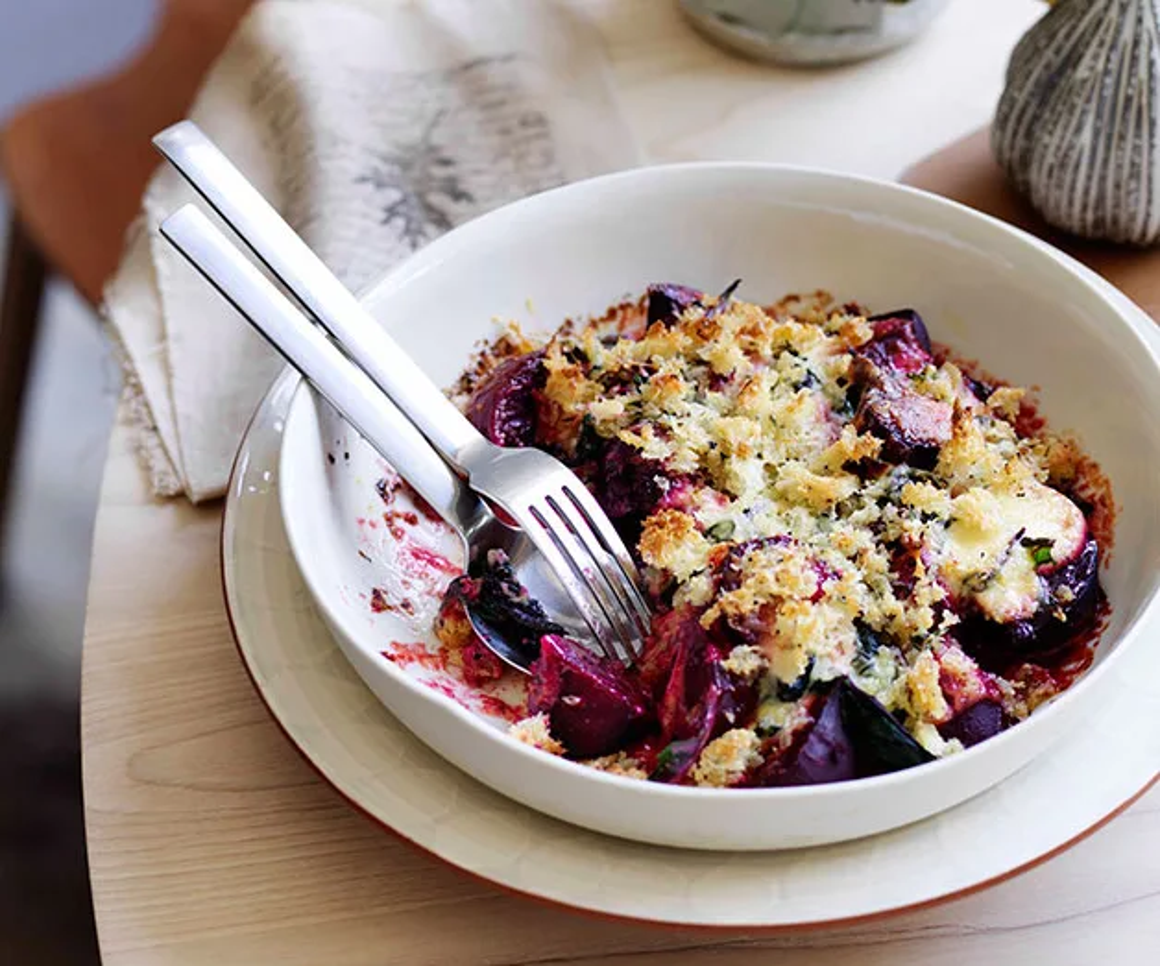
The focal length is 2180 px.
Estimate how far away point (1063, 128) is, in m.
0.736
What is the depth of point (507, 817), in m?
0.537
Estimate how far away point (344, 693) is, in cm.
56.5
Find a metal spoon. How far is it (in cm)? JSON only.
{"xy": [375, 427], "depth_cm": 59.1}
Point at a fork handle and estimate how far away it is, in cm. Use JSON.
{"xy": [320, 290], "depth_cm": 60.3}
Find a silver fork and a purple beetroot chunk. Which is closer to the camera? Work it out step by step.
Silver fork: at (435, 414), depth: about 61.1 cm
Purple beetroot chunk: at (691, 693), depth: about 55.2 cm
Compare the depths: 55.2 < 61.1
Closer: purple beetroot chunk
